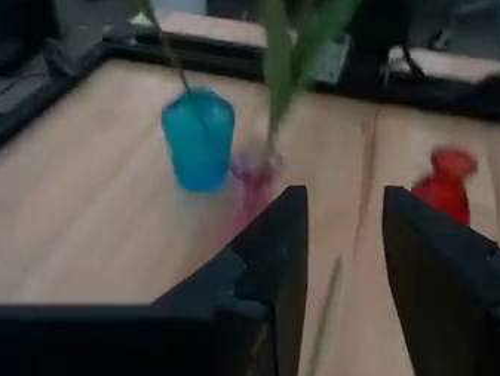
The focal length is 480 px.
Which direction, left or right, do you sweep the red vase at 441,188 to get it closer to the gripper, as the camera sees it?
Answer:
left
If you sort the red vase at 441,188 and the leaf at 279,79 by x ascending, which is at index 0, the red vase at 441,188 or the leaf at 279,79?
Answer:
the leaf
Would the red vase at 441,188 need a longer hook than the leaf at 279,79 to pull it in to the camera?
Answer:
yes
Does the leaf at 279,79 fall short of being as close to the camera as the red vase at 441,188?
Answer:
no
